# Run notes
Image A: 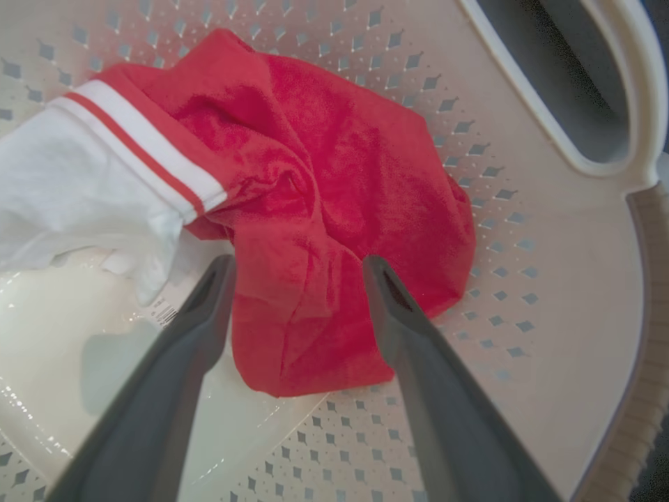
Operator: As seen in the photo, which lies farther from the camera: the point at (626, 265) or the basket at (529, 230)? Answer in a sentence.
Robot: That would be the basket at (529, 230).
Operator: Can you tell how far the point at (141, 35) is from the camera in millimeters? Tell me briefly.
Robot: Depth: 133 millimeters.
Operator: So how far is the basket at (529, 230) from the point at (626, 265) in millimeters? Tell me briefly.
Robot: Looks like 37 millimeters.
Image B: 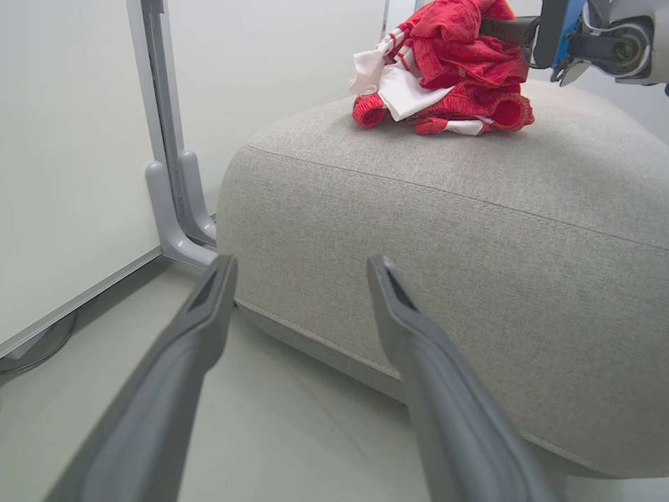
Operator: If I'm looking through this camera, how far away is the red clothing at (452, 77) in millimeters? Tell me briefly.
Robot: Somewhere near 350 millimeters.
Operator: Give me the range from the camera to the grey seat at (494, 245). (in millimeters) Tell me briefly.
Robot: 296 millimeters from the camera.
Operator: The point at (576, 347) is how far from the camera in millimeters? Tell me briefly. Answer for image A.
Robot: 136 millimeters from the camera.
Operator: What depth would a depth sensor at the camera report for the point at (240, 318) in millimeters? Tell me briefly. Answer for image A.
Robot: About 152 millimeters from the camera.
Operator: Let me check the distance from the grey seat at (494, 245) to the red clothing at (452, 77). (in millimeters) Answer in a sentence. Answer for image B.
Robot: That's roughly 182 millimeters.
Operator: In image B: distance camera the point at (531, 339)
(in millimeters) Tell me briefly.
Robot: Maybe 305 millimeters.
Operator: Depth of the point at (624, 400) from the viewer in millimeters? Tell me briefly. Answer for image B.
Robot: Close to 290 millimeters.
